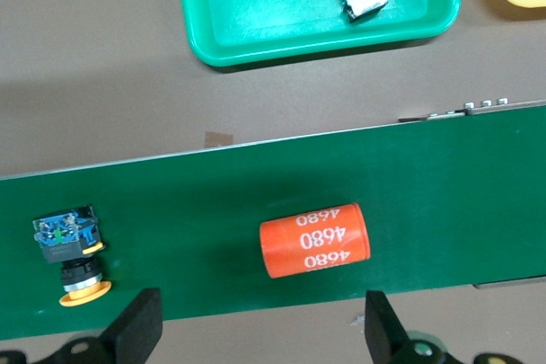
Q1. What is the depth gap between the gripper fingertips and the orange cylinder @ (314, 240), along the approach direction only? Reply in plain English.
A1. Along the gripper's pointing direction, the orange cylinder @ (314, 240) lies ahead of the fingertips by 8 cm.

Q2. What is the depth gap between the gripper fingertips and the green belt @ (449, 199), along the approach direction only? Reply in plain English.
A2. Along the gripper's pointing direction, the green belt @ (449, 199) lies ahead of the fingertips by 13 cm.

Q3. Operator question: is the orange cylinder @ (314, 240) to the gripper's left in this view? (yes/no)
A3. No

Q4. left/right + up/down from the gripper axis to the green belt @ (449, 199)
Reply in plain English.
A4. To center the green belt @ (449, 199) on the tool axis, the gripper moves 15 cm right and 2 cm up.

